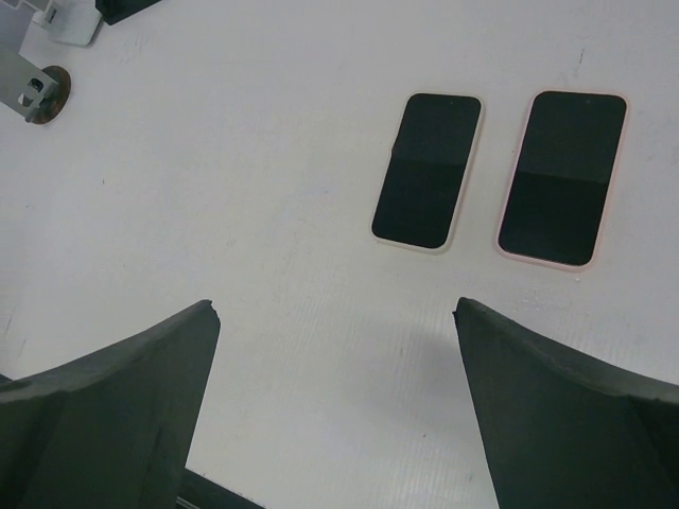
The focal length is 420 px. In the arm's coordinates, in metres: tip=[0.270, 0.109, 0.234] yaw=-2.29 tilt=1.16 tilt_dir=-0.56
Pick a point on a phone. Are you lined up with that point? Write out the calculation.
Phone: at (418, 200)
Spot straight below the gripper: (429, 341)
Offset right in the picture ≈ -0.002 m
Offset up in the picture ≈ 0.123 m
Picture right, in the arm's axes = (cos(yaw), sin(yaw)) = (cos(-2.29), sin(-2.29)) = (-0.659, -0.752)
Picture up, in the arm's axes = (-sin(yaw), cos(yaw)) = (0.752, -0.659)
Move = offset right × picture right + offset up × picture up = -0.002 × (-0.659, -0.752) + 0.123 × (0.752, -0.659) = (0.094, -0.080) m
Goal = tip + move = (0.270, 0.109) + (0.094, -0.080) = (0.364, 0.029) m
Length of the move = √(0.094² + (-0.080)²) = 0.123 m
Lined up (within 0.02 m)? 0.123 ≥ 0.02, so no
